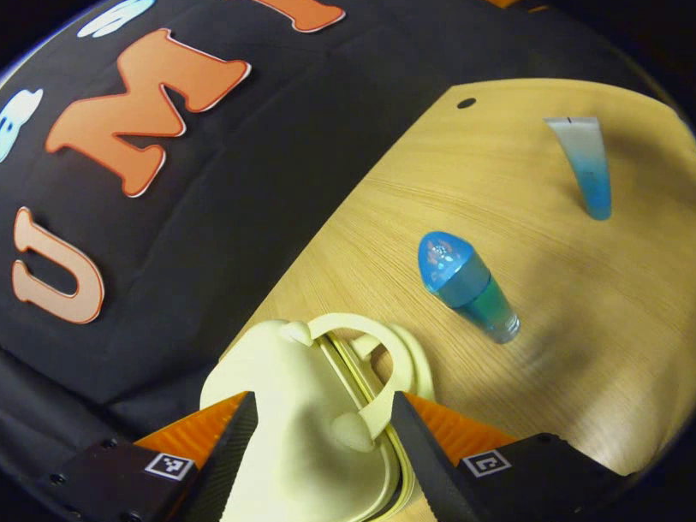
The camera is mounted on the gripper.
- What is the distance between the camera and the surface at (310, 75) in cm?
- around 43.6 cm
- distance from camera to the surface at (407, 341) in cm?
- around 24.1 cm
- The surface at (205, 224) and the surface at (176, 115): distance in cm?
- around 28.8 cm
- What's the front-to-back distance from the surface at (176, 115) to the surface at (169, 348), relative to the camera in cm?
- around 21.1 cm
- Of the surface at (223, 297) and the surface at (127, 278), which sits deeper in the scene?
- the surface at (223, 297)
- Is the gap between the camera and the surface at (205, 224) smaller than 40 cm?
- nope
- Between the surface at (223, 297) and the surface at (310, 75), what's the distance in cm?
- around 62.3 cm
